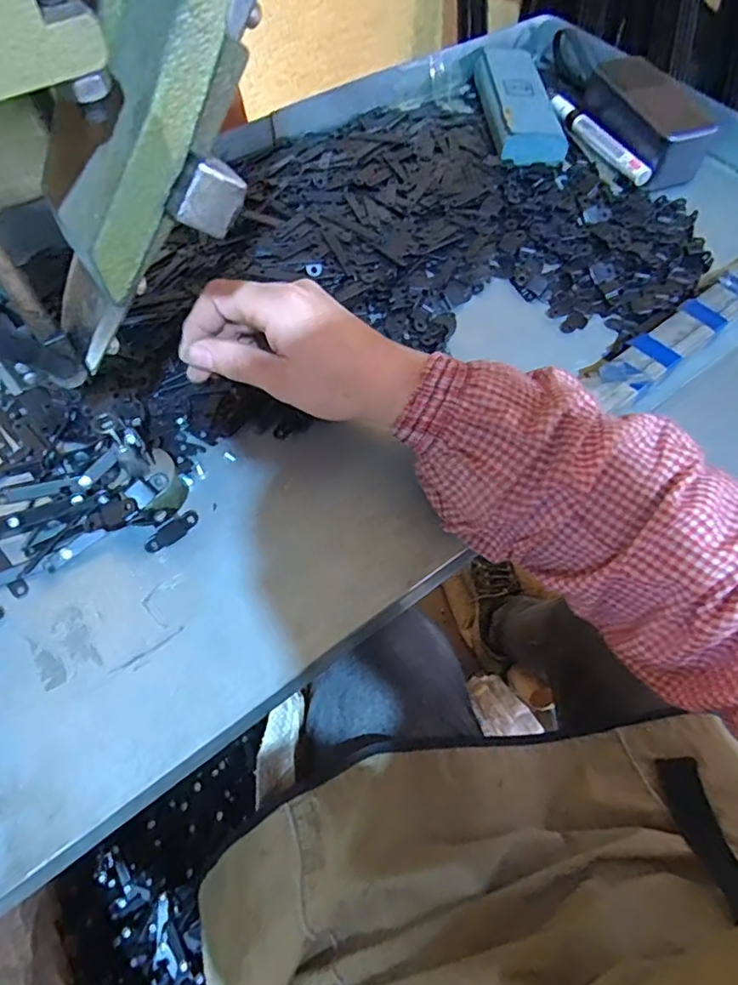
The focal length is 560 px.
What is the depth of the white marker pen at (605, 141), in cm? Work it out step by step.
Edge pixels: (550, 101), (647, 182)
True size across the view ≈ 11.8 cm
Size in pixels = √((647 − 550)² + (182 − 101)²) = 126 px
Distance from the camera = focal length × true size ÷ size in pixels = 560 × 11.8 ÷ 126 = 52.4 cm
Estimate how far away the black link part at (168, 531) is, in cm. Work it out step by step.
Edge pixels: (145, 549), (198, 515)
True size across the view ≈ 3.7 cm
Size in pixels = √((198 − 145)² + (549 − 515)²) = 63 px
Distance from the camera = focal length × true size ÷ size in pixels = 560 × 3.7 ÷ 63 = 32.9 cm
